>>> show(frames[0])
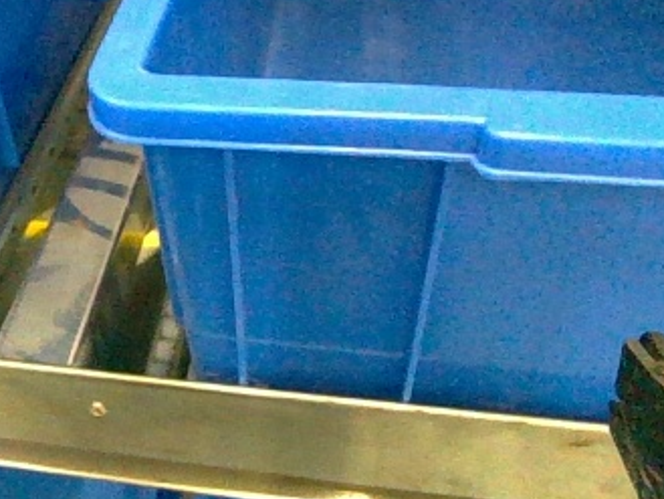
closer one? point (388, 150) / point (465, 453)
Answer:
point (388, 150)
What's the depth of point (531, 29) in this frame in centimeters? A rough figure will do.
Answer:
approx. 59 centimetres
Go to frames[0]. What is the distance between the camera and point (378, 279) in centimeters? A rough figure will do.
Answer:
approx. 29 centimetres
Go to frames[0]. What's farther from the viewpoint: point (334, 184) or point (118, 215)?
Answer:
point (118, 215)
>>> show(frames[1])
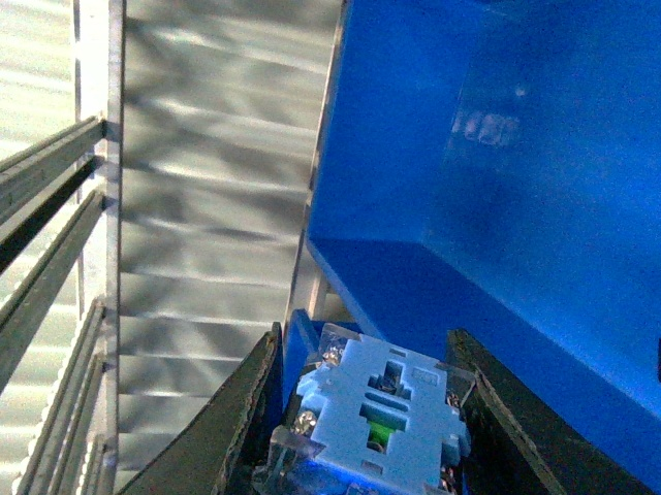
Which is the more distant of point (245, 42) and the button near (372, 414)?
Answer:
point (245, 42)
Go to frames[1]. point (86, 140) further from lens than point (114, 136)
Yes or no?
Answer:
no
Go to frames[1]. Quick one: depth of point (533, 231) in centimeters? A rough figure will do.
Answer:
approx. 43 centimetres
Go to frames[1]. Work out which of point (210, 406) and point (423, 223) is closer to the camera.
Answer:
point (210, 406)
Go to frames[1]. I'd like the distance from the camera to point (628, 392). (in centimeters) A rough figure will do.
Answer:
approx. 33 centimetres
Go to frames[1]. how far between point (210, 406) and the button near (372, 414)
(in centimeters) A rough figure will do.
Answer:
approx. 3 centimetres
